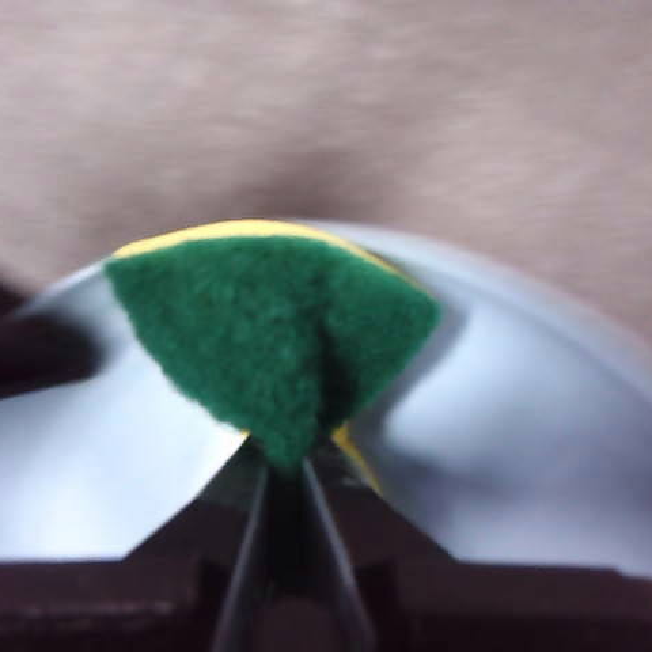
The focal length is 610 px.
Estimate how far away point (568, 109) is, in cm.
31.4
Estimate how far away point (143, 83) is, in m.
0.372
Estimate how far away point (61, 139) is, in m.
0.367
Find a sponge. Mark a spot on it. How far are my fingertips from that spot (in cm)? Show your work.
Where the fingertips would meet: at (284, 442), depth ≈ 13.4 cm
Sponge: at (276, 322), depth ≈ 12.8 cm
Ahead = object depth - fingertip depth = 12.8 - 13.4 = -0.6 cm
Right of the fingertips ≈ -0.2 cm
Down from the fingertips ≈ -2.6 cm
Distance = √(ahead² + right² + down²) = √((-0.6)² + (-0.2)² + (-2.6)²) = 2.7 cm
